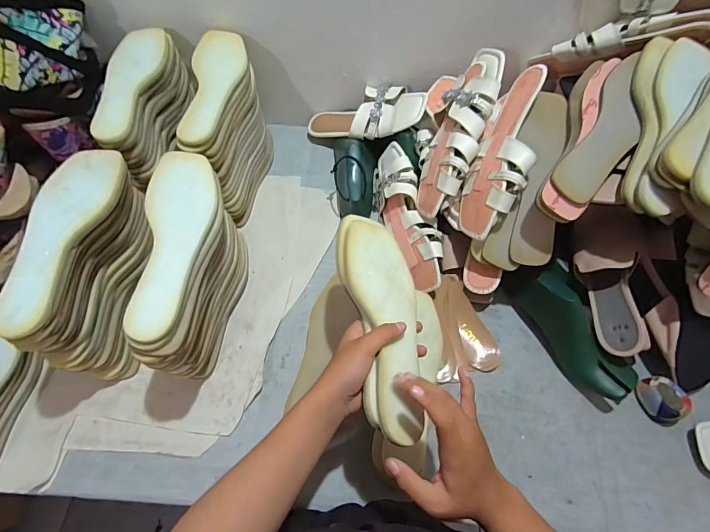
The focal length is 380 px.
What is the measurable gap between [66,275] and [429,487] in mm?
444

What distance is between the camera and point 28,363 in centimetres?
54.4

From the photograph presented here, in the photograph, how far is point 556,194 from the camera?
483 millimetres

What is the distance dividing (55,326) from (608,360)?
2.308 ft

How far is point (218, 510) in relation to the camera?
12.74 inches

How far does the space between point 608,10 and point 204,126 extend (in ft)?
1.922

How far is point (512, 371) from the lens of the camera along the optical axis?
591 mm

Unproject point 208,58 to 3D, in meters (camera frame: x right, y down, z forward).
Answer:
(-0.227, -0.322, 0.597)

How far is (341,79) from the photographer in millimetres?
700

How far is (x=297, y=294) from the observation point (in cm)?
63.7

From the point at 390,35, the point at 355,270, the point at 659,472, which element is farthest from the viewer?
the point at 390,35

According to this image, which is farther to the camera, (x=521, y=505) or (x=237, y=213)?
(x=237, y=213)

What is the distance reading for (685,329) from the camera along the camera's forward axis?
537 millimetres

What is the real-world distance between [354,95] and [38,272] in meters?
0.566

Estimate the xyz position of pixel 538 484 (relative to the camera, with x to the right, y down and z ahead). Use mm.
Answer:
(251, 298, 524)

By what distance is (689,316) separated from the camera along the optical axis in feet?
1.761

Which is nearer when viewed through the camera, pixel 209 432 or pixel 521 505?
pixel 521 505

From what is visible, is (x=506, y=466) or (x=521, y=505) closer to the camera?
(x=521, y=505)

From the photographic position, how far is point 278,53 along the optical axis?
2.181 ft

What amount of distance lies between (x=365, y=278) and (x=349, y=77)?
17.72 inches

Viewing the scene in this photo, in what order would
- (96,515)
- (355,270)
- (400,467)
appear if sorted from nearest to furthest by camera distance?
(400,467) → (355,270) → (96,515)

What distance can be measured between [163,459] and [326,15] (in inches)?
27.48

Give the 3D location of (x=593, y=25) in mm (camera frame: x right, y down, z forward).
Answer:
(340, -343, 549)
